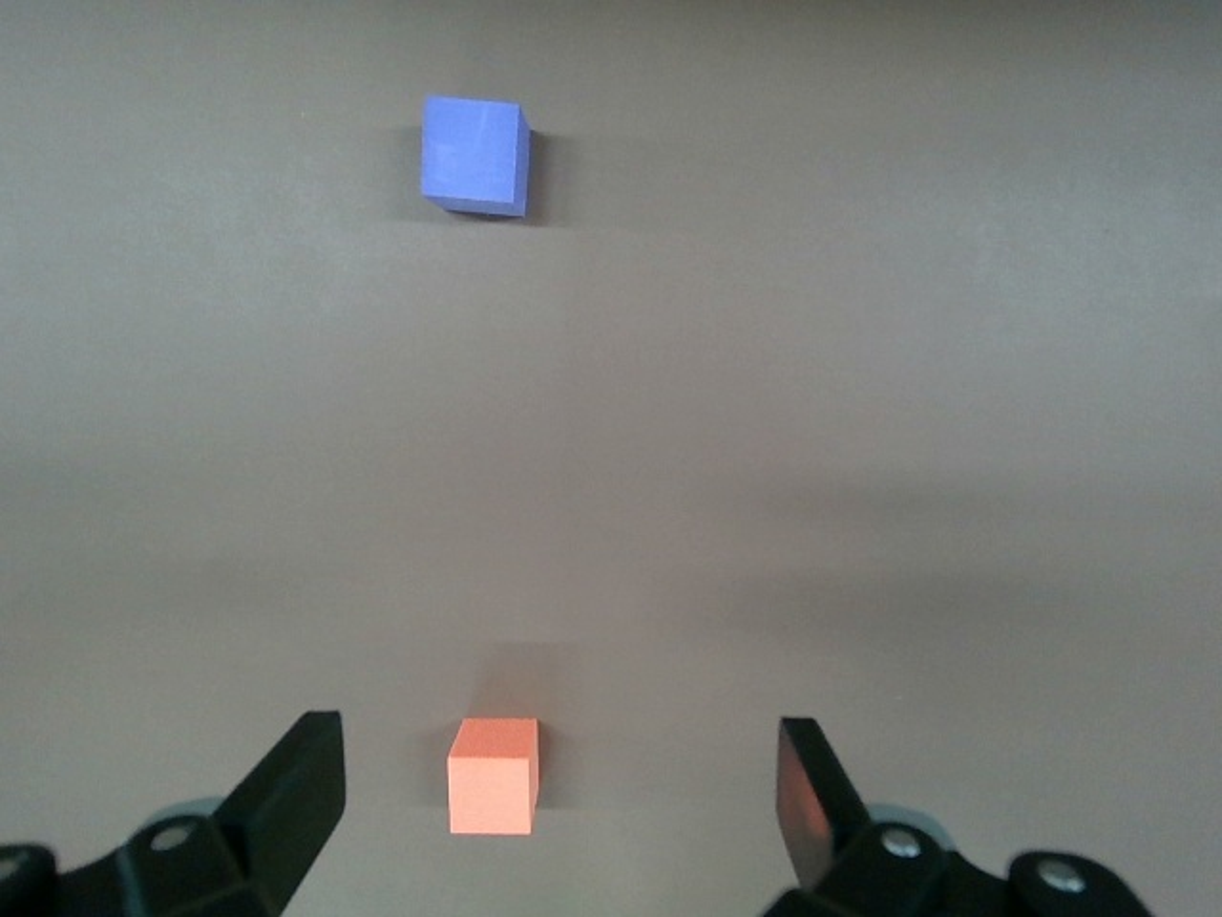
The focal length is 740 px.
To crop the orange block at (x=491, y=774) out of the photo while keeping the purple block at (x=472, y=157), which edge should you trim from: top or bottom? bottom
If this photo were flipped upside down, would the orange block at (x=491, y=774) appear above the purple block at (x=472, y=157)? yes
